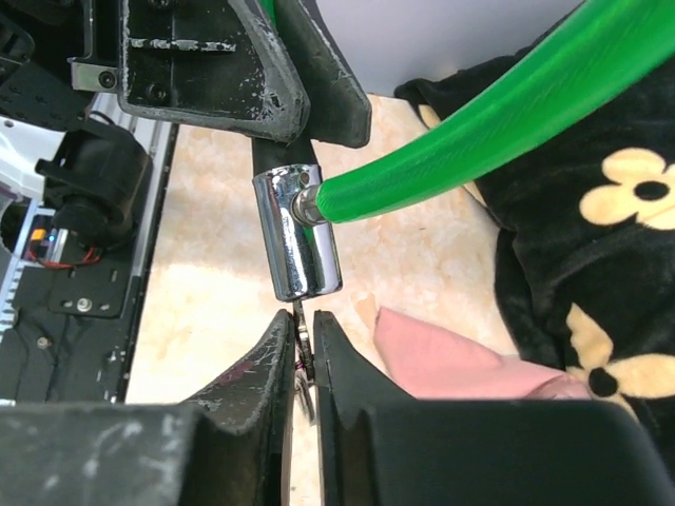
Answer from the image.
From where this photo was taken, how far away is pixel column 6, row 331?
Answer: Roughly 41.9cm from the viewpoint.
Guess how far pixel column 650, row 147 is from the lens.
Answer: It's 44.9cm away.
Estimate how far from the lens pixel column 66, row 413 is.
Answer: Roughly 3.2cm from the viewpoint.
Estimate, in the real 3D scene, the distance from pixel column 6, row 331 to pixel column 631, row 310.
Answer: Estimated: 59.1cm.
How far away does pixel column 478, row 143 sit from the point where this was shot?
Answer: It's about 6.7cm away.
